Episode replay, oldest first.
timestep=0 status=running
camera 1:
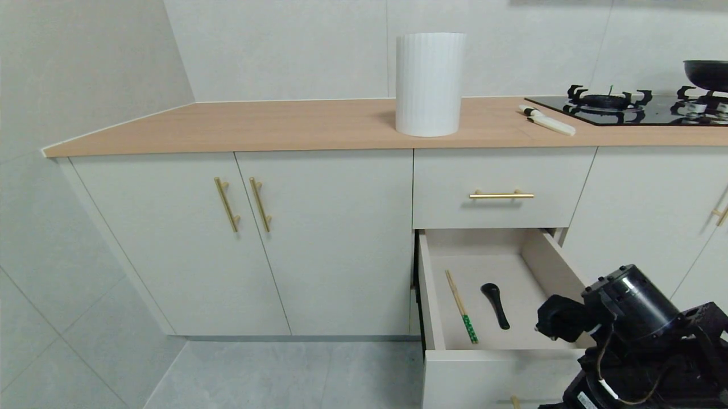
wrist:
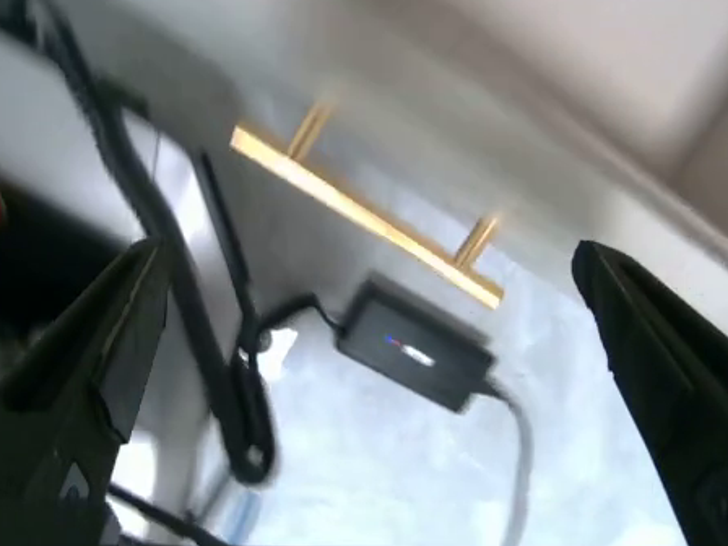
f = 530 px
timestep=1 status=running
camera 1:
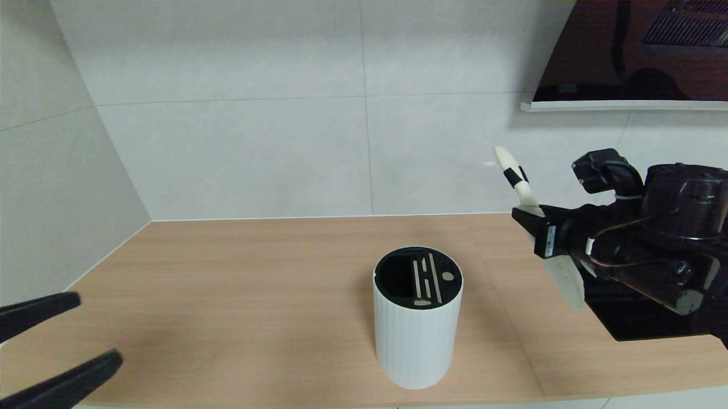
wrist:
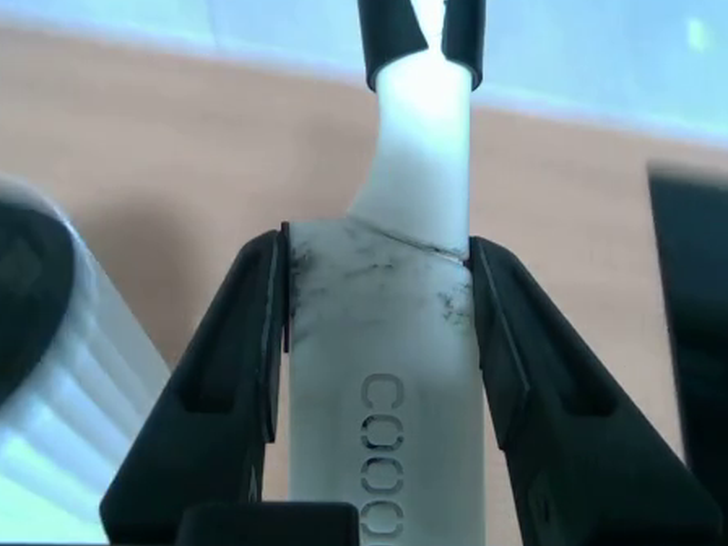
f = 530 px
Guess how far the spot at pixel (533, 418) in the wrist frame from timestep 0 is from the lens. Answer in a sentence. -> The spot at pixel (533, 418) in the wrist frame from timestep 0 lies at roughly 80.5 cm from the camera.
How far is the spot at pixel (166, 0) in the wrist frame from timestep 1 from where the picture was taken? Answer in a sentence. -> The distance from the camera to the spot at pixel (166, 0) in the wrist frame from timestep 1 is 63.8 cm.
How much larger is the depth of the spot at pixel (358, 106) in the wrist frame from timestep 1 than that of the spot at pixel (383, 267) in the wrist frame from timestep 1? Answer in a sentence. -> Measured from the camera, the spot at pixel (358, 106) in the wrist frame from timestep 1 sits behind the spot at pixel (383, 267) in the wrist frame from timestep 1 by 51.1 cm.
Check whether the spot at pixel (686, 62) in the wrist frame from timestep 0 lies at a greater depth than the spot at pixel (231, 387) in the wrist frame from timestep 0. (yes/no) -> No.
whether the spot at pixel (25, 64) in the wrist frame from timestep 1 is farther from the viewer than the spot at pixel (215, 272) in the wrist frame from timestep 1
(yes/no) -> Yes.
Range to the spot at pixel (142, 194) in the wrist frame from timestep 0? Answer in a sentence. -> Measured from the camera, the spot at pixel (142, 194) in the wrist frame from timestep 0 is 38.0 cm away.
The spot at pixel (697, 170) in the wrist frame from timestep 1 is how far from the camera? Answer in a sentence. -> The spot at pixel (697, 170) in the wrist frame from timestep 1 lies at roughly 62.2 cm from the camera.
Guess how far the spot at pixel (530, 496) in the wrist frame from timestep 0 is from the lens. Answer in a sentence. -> The z-distance from the camera to the spot at pixel (530, 496) in the wrist frame from timestep 0 is 82.5 cm.
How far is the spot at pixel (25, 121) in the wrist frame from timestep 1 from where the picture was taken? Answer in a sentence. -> In camera coordinates, the spot at pixel (25, 121) in the wrist frame from timestep 1 has a depth of 60.0 cm.
